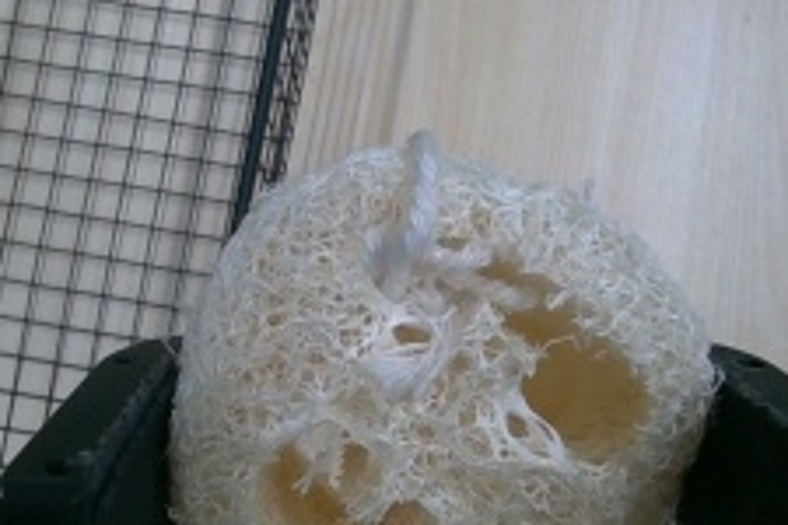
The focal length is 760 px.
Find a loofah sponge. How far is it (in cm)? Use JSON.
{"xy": [443, 446], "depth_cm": 7.8}
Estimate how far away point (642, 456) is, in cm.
8.2
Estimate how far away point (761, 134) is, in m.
0.273
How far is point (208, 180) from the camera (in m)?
0.270
